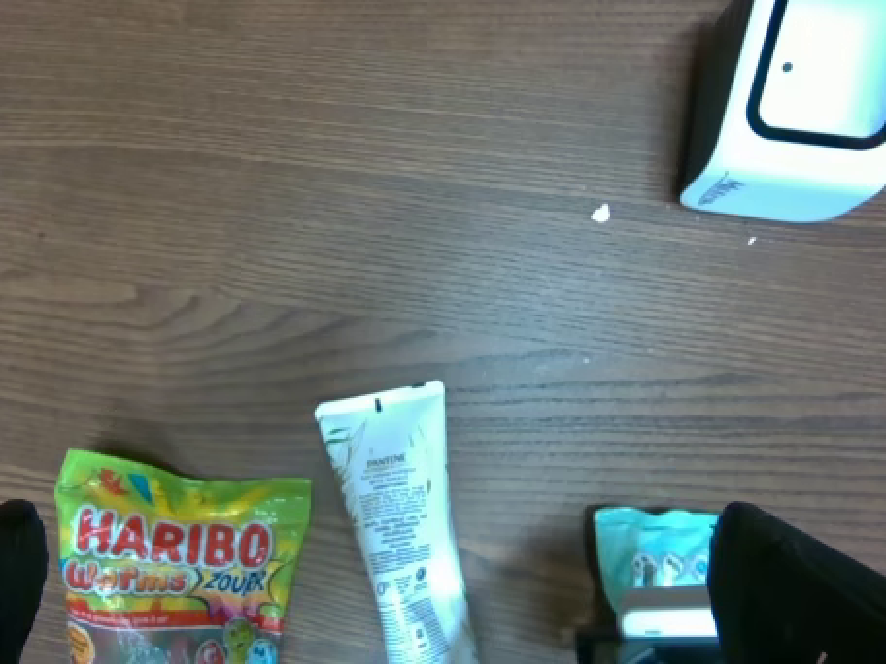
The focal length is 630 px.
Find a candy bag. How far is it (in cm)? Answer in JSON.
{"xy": [177, 546], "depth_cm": 34.8}
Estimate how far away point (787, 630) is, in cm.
7.6
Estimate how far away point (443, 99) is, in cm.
39.5
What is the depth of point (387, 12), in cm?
40.2
